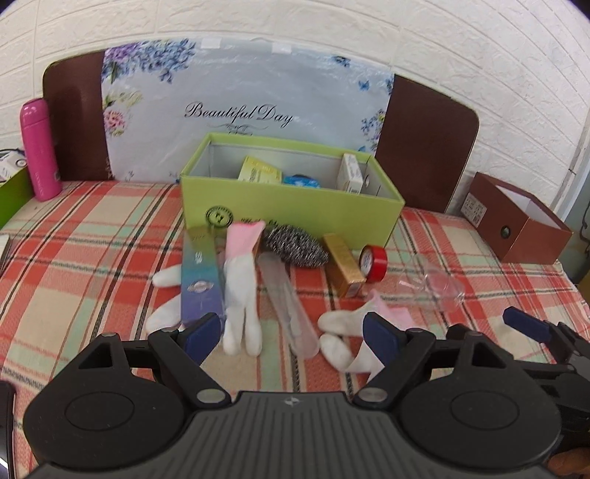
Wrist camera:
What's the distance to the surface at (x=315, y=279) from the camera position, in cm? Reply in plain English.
The camera is separated from the surface at (x=315, y=279) by 33.0 cm.
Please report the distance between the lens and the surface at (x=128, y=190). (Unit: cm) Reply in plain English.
The estimated depth of the surface at (x=128, y=190) from the camera is 41.1 cm.
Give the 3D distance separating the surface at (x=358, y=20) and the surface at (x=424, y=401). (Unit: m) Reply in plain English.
From the surface at (x=358, y=20) to the surface at (x=424, y=401) it is 0.490 m.
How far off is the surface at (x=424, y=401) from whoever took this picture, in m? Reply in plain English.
The camera sees the surface at (x=424, y=401) at a depth of 0.053 m.
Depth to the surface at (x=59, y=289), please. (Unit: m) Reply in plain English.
In camera coordinates, the surface at (x=59, y=289) has a depth of 0.240 m.
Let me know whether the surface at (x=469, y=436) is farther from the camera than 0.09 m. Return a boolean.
false
